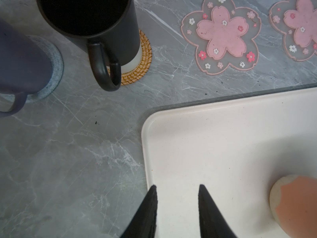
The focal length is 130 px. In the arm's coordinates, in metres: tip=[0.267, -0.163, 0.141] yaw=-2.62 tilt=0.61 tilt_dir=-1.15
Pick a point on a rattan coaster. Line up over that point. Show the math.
Rattan coaster: pixel (142, 62)
Spot straight below the gripper: (170, 161)
Error right in the image: about -0.050 m
Error up in the image: about 0.157 m
Image right, in the arm's axes = (cos(yaw), sin(yaw)) = (cos(-2.62), sin(-2.62)) = (-0.867, -0.498)
Image up, in the arm's axes = (-sin(yaw), cos(yaw)) = (0.498, -0.867)
Move = error right * image right + error up * image up = -0.050 * (-0.867, -0.498) + 0.157 * (0.498, -0.867) = (0.122, -0.111) m
Goal = tip + move = (0.267, -0.163) + (0.122, -0.111) = (0.389, -0.274) m
Distance to move = sqrt(0.122^2 + (-0.111)^2) = 0.165 m
Lined up already (within 0.02 m)? 0.165 >= 0.02, so no
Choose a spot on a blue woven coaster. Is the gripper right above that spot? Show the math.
Blue woven coaster: pixel (54, 68)
Spot straight below the gripper: (170, 161)
Error right in the image: about -0.193 m
Error up in the image: about 0.143 m
Image right, in the arm's axes = (cos(yaw), sin(yaw)) = (cos(-2.62), sin(-2.62)) = (-0.867, -0.498)
Image up, in the arm's axes = (-sin(yaw), cos(yaw)) = (0.498, -0.867)
Move = error right * image right + error up * image up = -0.193 * (-0.867, -0.498) + 0.143 * (0.498, -0.867) = (0.239, -0.028) m
Goal = tip + move = (0.267, -0.163) + (0.239, -0.028) = (0.506, -0.191) m
Distance to move = sqrt(0.239^2 + (-0.028)^2) = 0.241 m
Lined up (within 0.02 m)? 0.241 >= 0.02, so no
